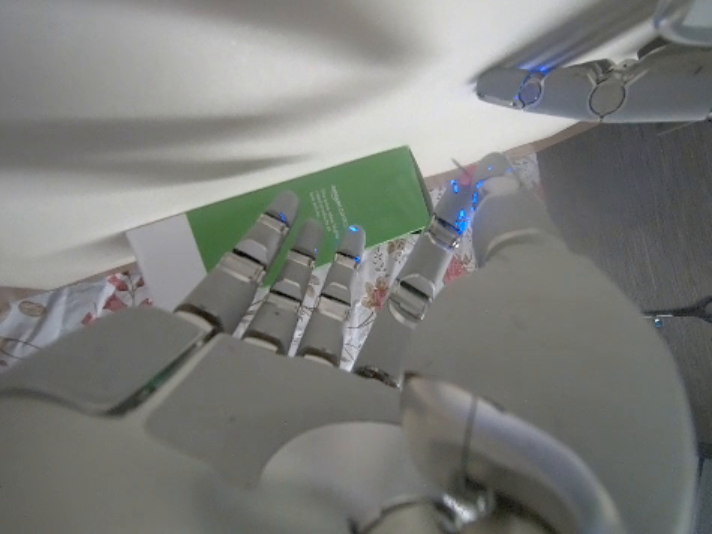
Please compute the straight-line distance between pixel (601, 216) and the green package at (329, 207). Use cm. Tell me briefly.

A string stretched from pixel (601, 216) to the green package at (329, 207) would measure 196.2 cm.

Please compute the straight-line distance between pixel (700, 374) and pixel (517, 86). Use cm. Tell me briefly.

A string stretched from pixel (700, 374) to pixel (517, 86) would measure 220.2 cm.

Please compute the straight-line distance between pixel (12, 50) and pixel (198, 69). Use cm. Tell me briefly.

A string stretched from pixel (12, 50) to pixel (198, 69) would measure 3.9 cm.

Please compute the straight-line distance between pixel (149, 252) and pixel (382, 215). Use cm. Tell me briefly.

A string stretched from pixel (149, 252) to pixel (382, 215) would measure 15.5 cm.

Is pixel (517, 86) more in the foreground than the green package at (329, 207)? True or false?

true

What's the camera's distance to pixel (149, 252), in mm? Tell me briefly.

In camera coordinates, pixel (149, 252) has a depth of 212 mm.

